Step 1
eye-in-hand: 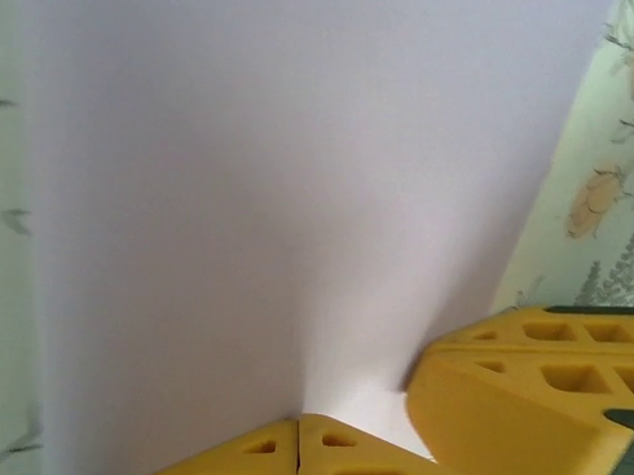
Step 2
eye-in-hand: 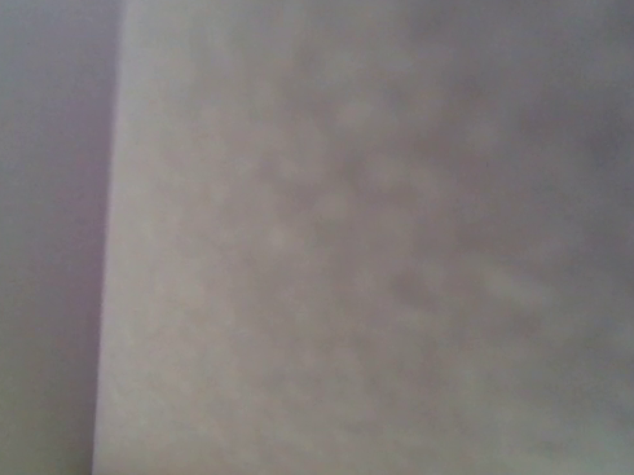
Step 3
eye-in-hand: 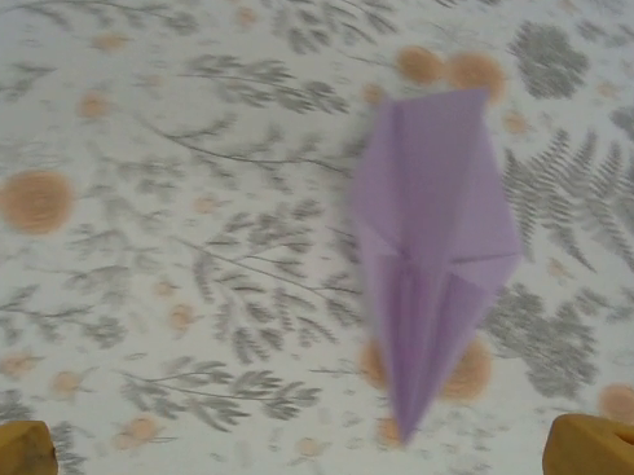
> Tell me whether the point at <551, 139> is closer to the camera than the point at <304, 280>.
no
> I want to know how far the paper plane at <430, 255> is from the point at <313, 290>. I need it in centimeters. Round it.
7
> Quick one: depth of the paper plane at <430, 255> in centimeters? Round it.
31
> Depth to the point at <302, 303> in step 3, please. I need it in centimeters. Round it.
30
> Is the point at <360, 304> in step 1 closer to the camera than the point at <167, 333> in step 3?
yes
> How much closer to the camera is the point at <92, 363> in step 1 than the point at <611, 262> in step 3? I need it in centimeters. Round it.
27
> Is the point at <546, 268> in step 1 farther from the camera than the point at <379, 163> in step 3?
no
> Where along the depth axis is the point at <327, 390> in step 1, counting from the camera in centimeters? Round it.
10
